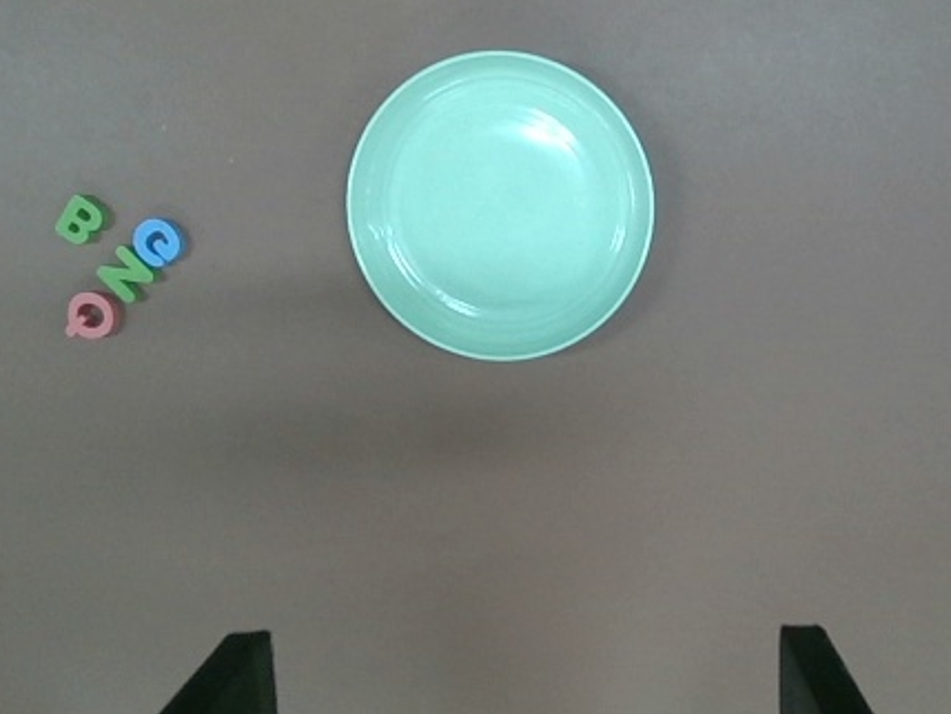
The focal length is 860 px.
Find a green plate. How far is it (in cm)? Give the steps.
Pixel: (502, 182)
Edges: (346, 206), (652, 206)
Size in the image = 652 - 346 = 306 px
True size ≈ 19.8 cm
Distance from the camera = focal length * true size / size in the image = 860 * 19.8 / 306 = 55.6 cm
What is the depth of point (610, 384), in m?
0.601
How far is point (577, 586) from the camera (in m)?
0.632
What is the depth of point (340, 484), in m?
0.620
